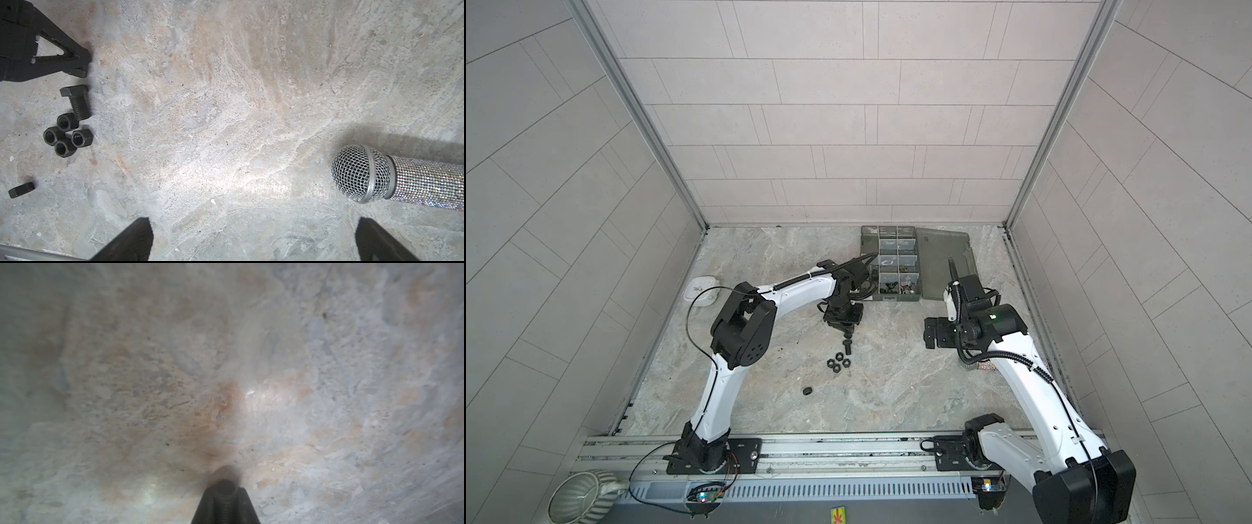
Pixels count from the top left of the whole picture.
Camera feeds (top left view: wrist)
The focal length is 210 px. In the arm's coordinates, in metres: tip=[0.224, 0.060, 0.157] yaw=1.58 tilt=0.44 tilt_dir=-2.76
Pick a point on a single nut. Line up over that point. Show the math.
Single nut: at (21, 189)
Going straight down, the gripper lands at: (273, 148)
Error right in the image ~ -0.341 m
Error up in the image ~ -0.060 m
Image right, in the arm's axes = (cos(yaw), sin(yaw)) = (cos(1.58), sin(1.58)) = (-0.009, 1.000)
Image up, in the arm's axes = (-sin(yaw), cos(yaw)) = (-1.000, -0.009)
Move = error right * image right + error up * image up = -0.341 * (-0.009, 1.000) + (-0.060) * (-1.000, -0.009) = (0.063, -0.340) m
Goal = tip + move = (0.224, 0.060) + (0.063, -0.340) = (0.287, -0.280) m
Length of the move = sqrt(0.063**2 + (-0.340)**2) = 0.346 m
Lined up before moving (within 0.02 m)? 0.346 >= 0.02, so no
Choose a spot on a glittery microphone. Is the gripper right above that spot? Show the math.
Glittery microphone: at (361, 177)
Going straight down, the gripper lands at: (273, 148)
Error right in the image ~ 0.081 m
Error up in the image ~ -0.011 m
Image right, in the arm's axes = (cos(yaw), sin(yaw)) = (cos(1.58), sin(1.58)) = (-0.009, 1.000)
Image up, in the arm's axes = (-sin(yaw), cos(yaw)) = (-1.000, -0.009)
Move = error right * image right + error up * image up = 0.081 * (-0.009, 1.000) + (-0.011) * (-1.000, -0.009) = (0.010, 0.081) m
Goal = tip + move = (0.224, 0.060) + (0.010, 0.081) = (0.234, 0.141) m
Length of the move = sqrt(0.010**2 + 0.081**2) = 0.082 m
Lined up (within 0.02 m)? 0.082 >= 0.02, so no
